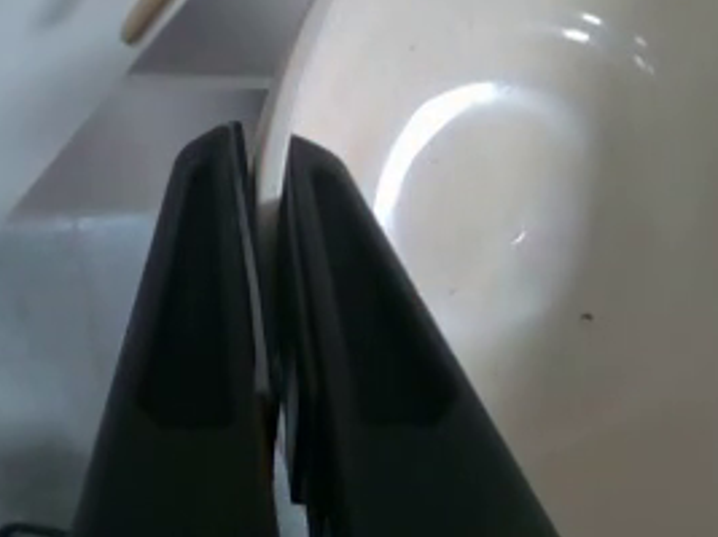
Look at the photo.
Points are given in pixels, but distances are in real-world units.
[request] I'd like to know the distance between the spot at (60, 500) and the spot at (44, 382).
[reply] 11.2cm.
[request] Find the distance between the spot at (60, 500) and the camera.
[reply] 80.6cm.
[request] What's the as-the-crow-flies distance from the spot at (52, 422) to the spot at (57, 369)?
[reply] 5.2cm.
